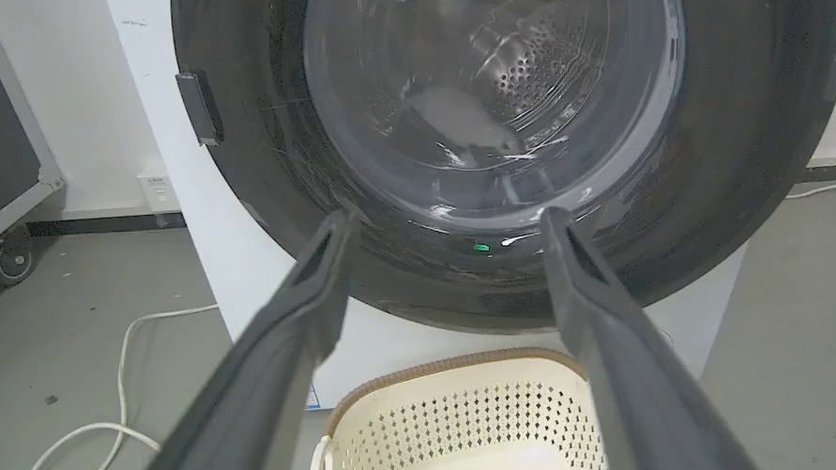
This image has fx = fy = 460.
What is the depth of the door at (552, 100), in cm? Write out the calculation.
Physical size ≈ 49.2 cm
Edge pixels: (185, 100), (835, 100)
Size in pixels = 835 − 185 = 650 px
Depth = focal length × physical size / size in pixels = 460 × 49.2 / 650 = 34.8 cm
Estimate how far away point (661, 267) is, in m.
0.409
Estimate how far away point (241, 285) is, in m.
0.503
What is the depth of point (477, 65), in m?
0.442
